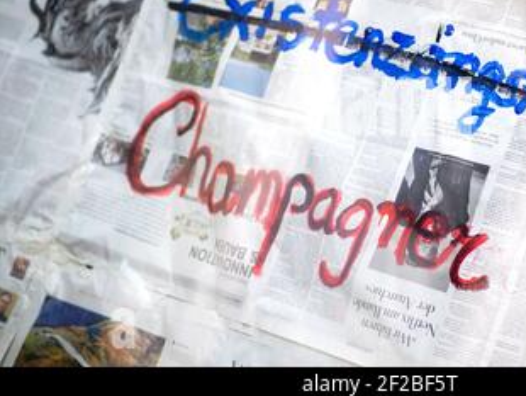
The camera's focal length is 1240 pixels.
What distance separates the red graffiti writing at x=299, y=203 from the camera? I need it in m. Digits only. 1.192
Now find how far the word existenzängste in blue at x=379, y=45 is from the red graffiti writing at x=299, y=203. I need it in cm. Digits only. 17.1
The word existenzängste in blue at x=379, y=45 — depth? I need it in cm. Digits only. 120.3
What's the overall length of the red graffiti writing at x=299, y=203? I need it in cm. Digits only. 36.3
